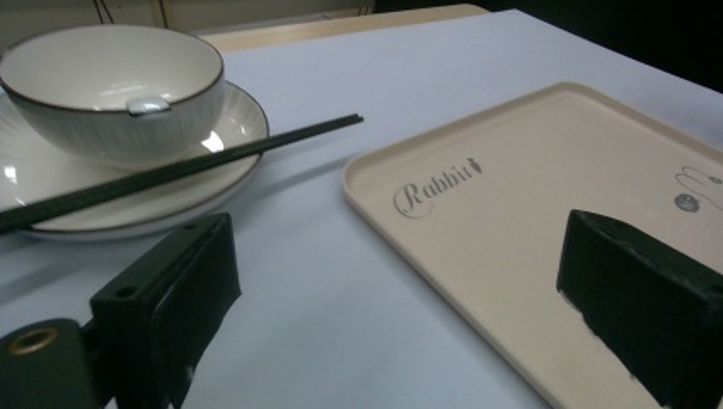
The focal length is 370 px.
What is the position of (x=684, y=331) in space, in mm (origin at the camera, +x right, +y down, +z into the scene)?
(55, 22, 62)

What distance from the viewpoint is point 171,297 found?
0.064 m

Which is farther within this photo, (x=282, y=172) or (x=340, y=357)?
(x=282, y=172)

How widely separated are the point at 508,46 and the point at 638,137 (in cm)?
23.1

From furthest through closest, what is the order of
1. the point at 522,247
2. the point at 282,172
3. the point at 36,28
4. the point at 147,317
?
the point at 36,28
the point at 282,172
the point at 522,247
the point at 147,317

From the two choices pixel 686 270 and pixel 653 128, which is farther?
pixel 653 128

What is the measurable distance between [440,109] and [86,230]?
0.316 m

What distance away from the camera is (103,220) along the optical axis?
0.707 feet

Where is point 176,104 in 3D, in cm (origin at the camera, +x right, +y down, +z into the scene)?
(-10.0, -5.4, 20.1)

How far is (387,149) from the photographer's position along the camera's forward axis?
30.2cm

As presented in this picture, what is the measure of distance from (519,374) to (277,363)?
126 mm

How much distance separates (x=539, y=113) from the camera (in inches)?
15.88

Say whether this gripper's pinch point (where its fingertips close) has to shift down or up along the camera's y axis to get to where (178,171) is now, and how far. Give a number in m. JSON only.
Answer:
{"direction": "up", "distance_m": 0.026}

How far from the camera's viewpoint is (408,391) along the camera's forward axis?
18.0 cm

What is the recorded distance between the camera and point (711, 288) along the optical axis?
60mm

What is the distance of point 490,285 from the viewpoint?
231mm

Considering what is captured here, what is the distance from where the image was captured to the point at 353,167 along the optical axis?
0.282 metres

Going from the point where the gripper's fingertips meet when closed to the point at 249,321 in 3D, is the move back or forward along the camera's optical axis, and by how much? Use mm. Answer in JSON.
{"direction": "forward", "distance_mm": 81}

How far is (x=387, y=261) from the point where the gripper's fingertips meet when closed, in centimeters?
12.6

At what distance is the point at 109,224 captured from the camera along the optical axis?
0.215 m

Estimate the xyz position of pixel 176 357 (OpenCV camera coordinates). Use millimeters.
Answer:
(-33, 27, 65)

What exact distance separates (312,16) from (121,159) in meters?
1.664

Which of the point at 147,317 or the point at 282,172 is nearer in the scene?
the point at 147,317

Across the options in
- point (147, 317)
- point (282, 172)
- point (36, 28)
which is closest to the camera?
point (147, 317)

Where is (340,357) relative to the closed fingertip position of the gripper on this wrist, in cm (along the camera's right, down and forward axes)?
(-2.1, 7.1, 7.4)

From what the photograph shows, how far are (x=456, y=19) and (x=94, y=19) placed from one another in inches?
49.45

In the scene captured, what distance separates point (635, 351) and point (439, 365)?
5.23 inches
